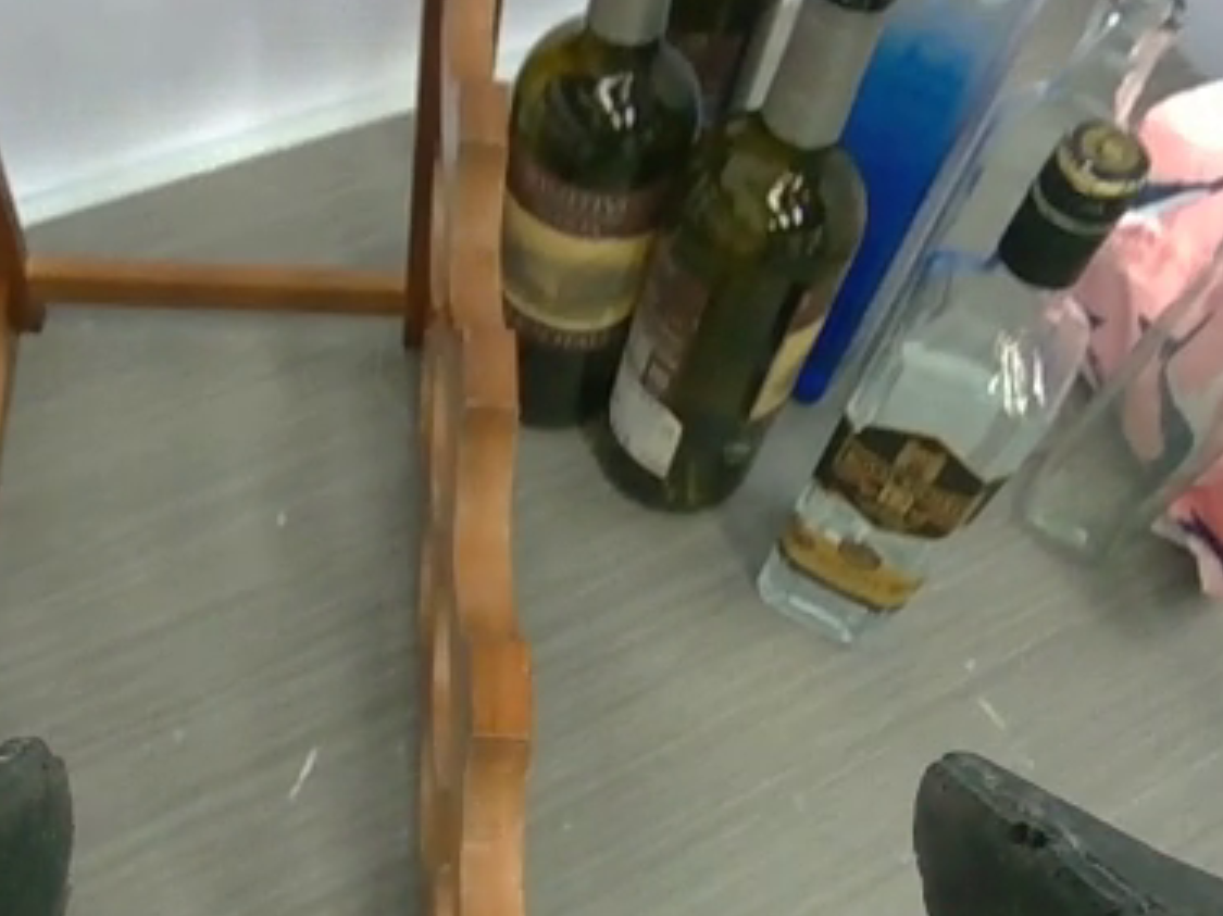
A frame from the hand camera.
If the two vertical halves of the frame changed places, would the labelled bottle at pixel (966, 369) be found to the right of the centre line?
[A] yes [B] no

B

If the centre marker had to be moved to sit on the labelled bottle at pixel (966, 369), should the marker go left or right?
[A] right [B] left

A

